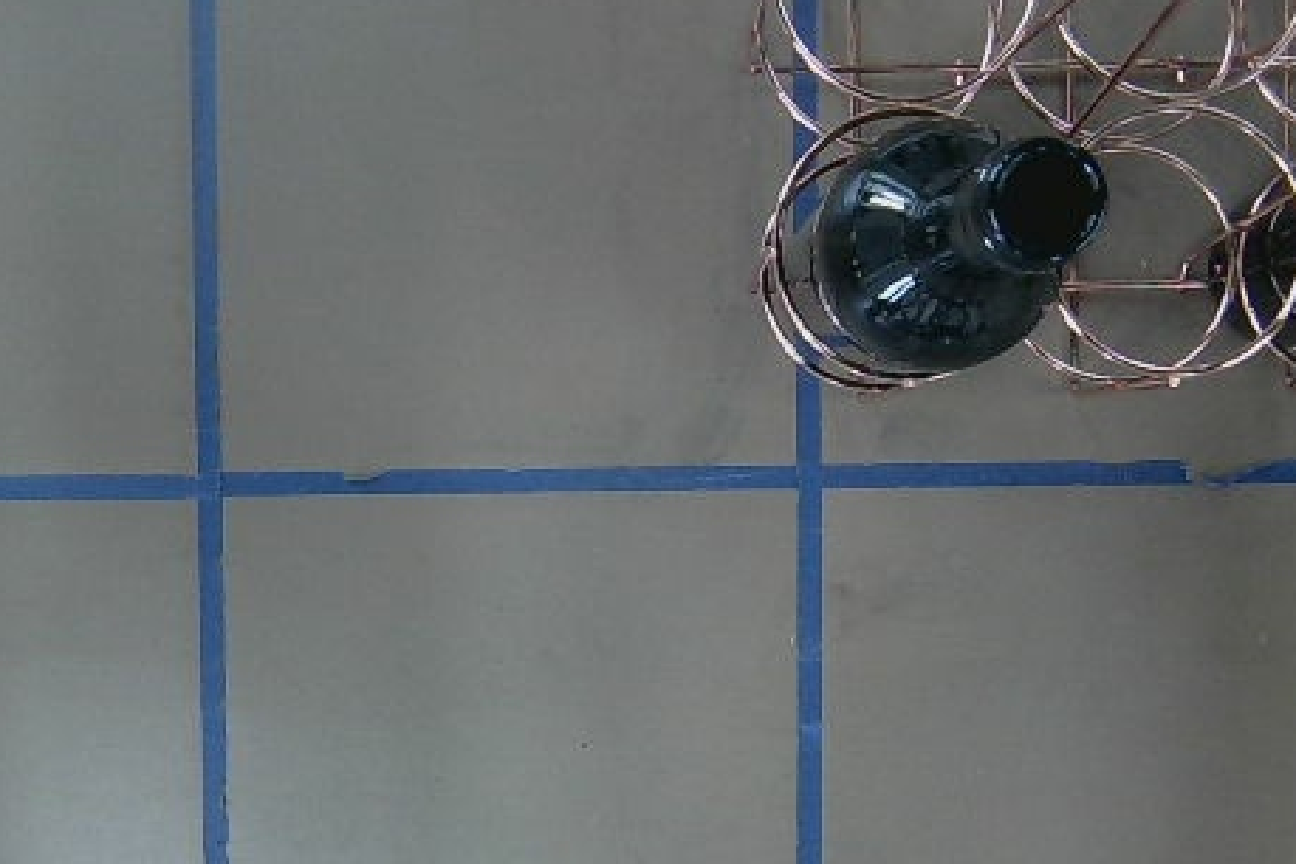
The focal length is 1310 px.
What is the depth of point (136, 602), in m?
0.54
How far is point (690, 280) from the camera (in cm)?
53.1
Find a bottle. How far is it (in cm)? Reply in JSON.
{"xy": [947, 300], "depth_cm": 35.3}
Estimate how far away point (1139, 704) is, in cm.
53.7
